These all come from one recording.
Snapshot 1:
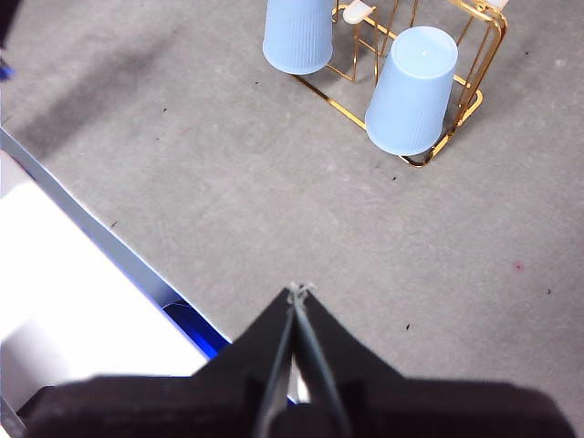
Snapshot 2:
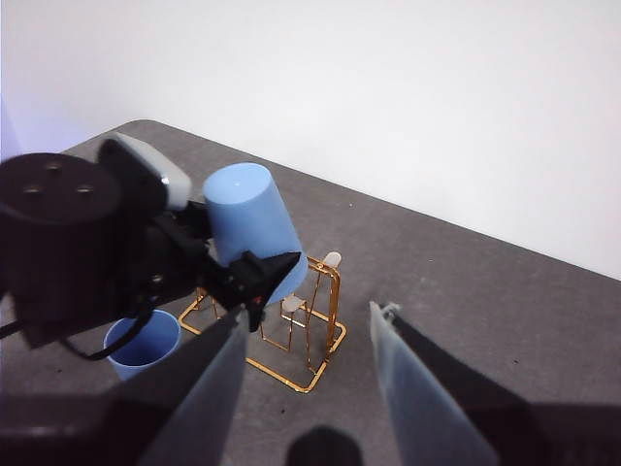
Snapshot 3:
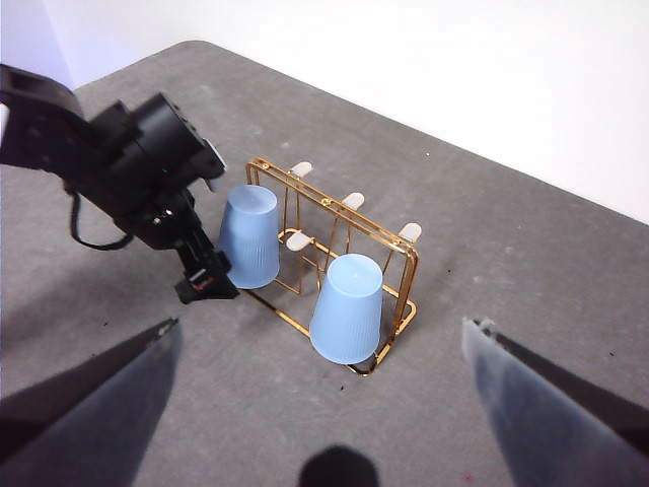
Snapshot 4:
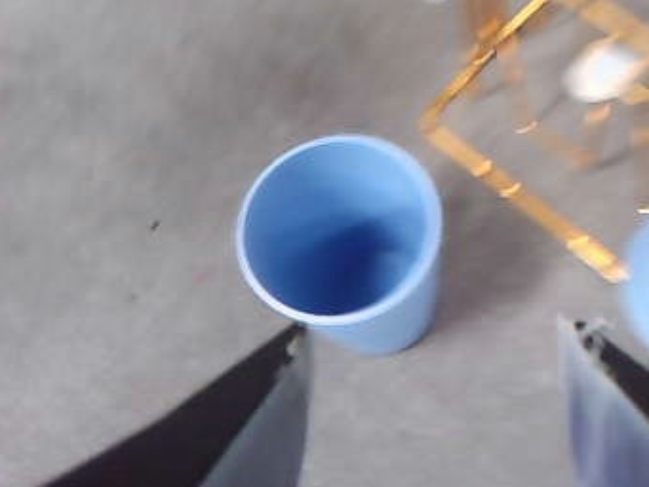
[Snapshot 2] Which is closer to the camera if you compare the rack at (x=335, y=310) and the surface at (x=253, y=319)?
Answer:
The surface at (x=253, y=319), I think.
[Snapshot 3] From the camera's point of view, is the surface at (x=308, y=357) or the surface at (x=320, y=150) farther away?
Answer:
The surface at (x=320, y=150) is farther.
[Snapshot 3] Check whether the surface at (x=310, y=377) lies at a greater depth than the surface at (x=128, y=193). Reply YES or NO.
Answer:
YES
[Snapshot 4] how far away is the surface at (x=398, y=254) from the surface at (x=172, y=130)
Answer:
roughly 157 millimetres
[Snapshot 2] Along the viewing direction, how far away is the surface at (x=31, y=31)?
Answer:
It's roughly 1091 millimetres from the lens.
